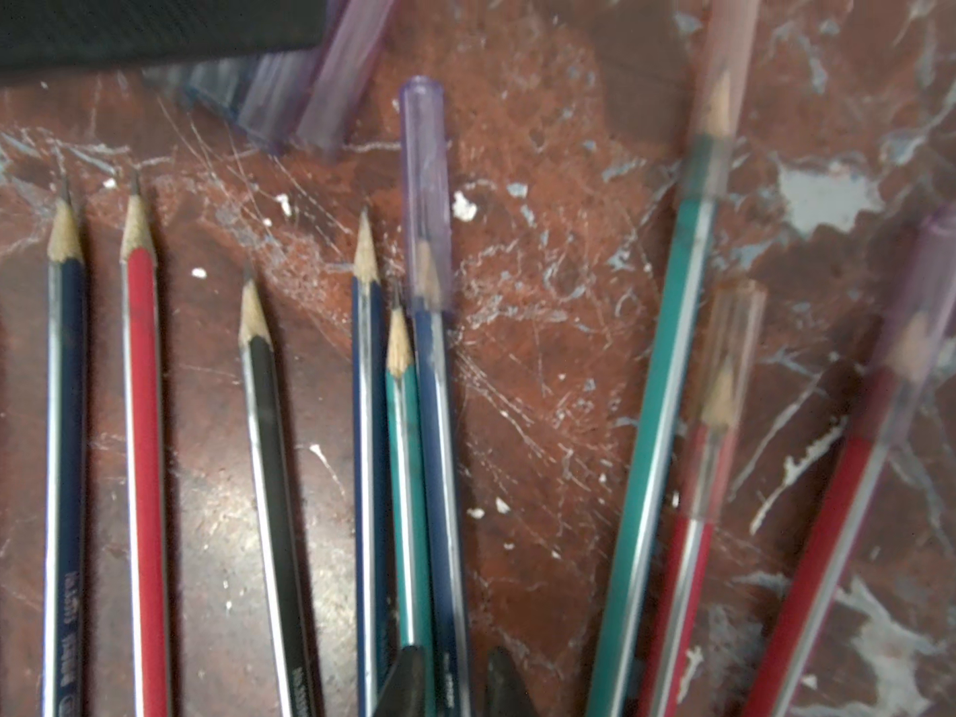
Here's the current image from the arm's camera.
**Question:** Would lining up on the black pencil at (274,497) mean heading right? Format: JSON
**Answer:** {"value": false}

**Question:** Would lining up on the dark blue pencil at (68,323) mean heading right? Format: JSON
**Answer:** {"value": false}

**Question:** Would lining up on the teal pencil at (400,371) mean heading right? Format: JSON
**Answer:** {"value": false}

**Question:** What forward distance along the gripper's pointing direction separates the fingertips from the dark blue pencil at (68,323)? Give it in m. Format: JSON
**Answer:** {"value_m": 0.040}

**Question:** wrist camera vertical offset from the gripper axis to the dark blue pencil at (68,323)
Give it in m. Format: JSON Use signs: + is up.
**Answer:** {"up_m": 0.056}

